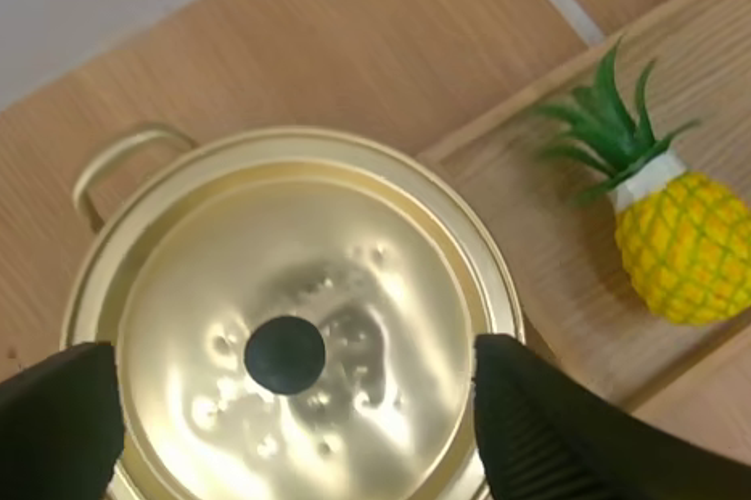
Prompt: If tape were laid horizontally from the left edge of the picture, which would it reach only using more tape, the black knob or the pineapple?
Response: The pineapple

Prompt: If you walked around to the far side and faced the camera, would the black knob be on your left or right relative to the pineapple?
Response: Right

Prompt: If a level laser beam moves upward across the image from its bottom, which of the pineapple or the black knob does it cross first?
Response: The black knob

